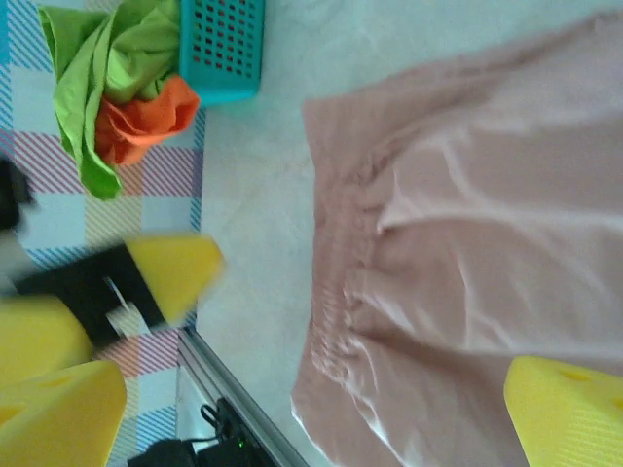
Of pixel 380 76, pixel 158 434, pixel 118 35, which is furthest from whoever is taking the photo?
pixel 158 434

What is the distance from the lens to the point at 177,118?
1.224 ft

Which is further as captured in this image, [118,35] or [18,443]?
[118,35]

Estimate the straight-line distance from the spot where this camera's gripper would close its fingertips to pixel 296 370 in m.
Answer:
0.343

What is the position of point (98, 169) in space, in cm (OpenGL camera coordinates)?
(-22.2, 6.9, -40.5)

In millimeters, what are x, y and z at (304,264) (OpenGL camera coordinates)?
(-3, -30, -396)

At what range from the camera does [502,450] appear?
0.629 ft

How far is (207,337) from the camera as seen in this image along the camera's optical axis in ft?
2.060

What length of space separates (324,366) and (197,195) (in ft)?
1.636

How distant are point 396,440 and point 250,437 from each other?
1.068 ft

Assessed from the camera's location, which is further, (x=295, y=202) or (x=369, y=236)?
(x=295, y=202)

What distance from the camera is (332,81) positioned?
34.9cm

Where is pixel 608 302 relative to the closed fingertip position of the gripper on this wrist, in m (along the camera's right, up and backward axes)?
(0.122, 0.008, -0.062)

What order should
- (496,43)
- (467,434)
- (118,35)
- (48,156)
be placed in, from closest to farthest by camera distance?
1. (467,434)
2. (496,43)
3. (118,35)
4. (48,156)

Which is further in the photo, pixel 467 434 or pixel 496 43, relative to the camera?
pixel 496 43

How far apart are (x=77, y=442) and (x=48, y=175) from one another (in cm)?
61.5

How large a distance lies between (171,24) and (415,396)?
0.375 meters

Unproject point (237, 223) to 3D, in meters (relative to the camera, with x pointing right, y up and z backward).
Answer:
(-0.095, 0.016, -0.522)

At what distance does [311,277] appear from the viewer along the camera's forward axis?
0.387 m

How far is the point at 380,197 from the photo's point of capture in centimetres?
25.6

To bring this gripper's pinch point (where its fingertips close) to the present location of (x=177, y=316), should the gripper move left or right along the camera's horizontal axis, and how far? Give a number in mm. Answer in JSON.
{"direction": "left", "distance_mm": 79}

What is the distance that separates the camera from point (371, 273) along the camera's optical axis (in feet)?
0.832

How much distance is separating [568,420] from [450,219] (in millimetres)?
150

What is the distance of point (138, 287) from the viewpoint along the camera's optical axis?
0.752ft

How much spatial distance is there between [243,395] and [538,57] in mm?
502

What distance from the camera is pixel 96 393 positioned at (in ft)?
0.273

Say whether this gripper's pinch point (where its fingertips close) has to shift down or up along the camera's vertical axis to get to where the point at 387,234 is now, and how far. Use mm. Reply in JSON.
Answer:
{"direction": "up", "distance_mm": 35}
